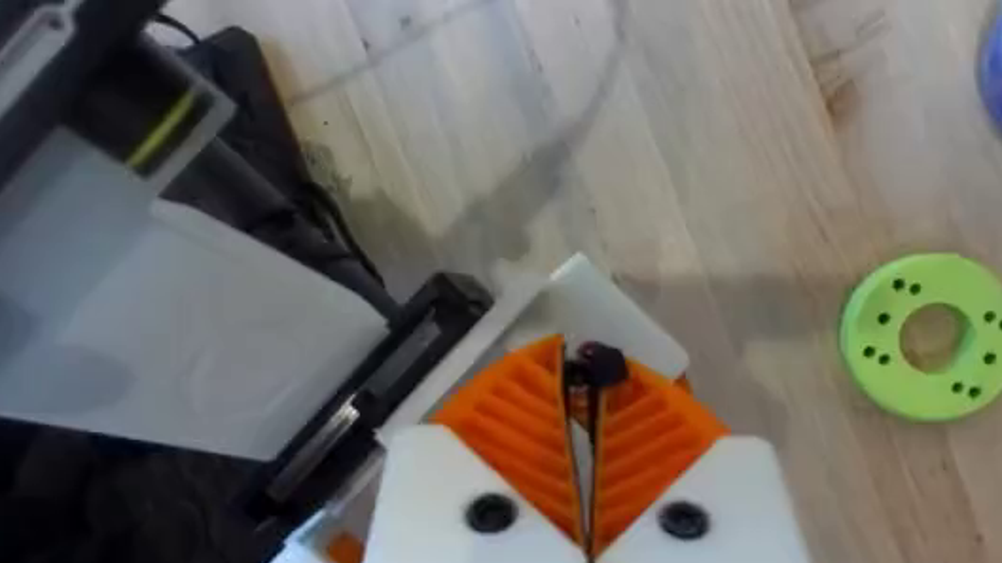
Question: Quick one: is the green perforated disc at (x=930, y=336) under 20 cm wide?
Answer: Yes

